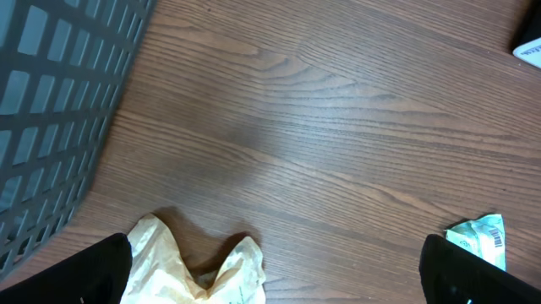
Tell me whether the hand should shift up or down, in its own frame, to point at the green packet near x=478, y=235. down
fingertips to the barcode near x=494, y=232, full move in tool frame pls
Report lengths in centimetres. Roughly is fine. 31 to the right, 20 down and 22 forward
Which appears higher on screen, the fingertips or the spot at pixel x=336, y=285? the fingertips
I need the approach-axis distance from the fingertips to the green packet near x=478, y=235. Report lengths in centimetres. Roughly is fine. 22
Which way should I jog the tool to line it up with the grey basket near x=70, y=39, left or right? left
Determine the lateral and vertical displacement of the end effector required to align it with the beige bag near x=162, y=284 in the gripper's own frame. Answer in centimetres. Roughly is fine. 13 to the left and 20 down
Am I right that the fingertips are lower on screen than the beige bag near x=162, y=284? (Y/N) N
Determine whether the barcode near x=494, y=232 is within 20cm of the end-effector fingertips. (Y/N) N
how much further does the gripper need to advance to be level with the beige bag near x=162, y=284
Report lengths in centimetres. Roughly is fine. 14
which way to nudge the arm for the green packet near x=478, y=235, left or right right
